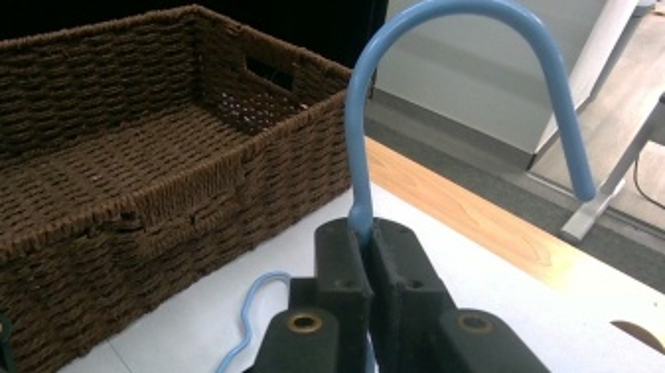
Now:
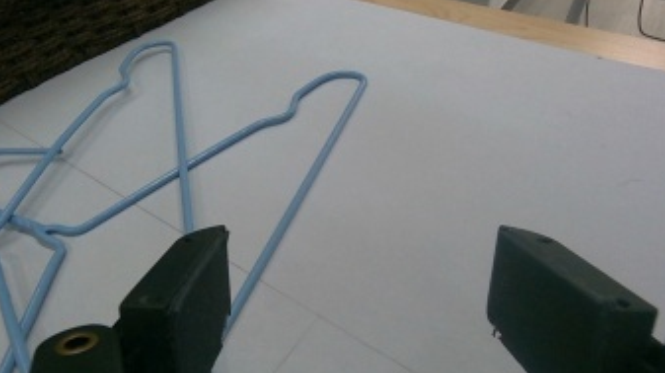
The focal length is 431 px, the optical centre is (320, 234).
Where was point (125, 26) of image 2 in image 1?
[245, 244]
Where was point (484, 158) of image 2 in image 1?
out of view
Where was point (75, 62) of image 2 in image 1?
[195, 282]
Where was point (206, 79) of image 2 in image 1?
hidden
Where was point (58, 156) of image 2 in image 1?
out of view
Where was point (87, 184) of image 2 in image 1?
out of view
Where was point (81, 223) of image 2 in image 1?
out of view
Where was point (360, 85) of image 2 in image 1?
out of view
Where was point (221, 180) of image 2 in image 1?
out of view
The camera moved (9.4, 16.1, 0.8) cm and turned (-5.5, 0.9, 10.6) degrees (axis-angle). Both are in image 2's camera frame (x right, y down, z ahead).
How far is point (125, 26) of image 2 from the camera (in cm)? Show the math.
Same point in image 1: (245, 244)
Lens distortion: small
Without the rotation = (245, 244) rotated by (5.5, -0.9, -10.6) degrees = (237, 217)
Parallax in y = 217 - 26 = 191 px
Pixels from centre = 217 - 234 = -17 px
Depth = (focal length × move down - pixels from centre × move ahead) / parallax = (431 × 16.1 - (-17) × 0.8) / 191 = (6939.1 - (-13.6)) / 191 = 6952.7 / 191 = 36.4 cm
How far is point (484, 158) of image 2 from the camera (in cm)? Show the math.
Same point in image 1: out of view, so can't triangulate
Estimated depth ≈ 25.0 cm
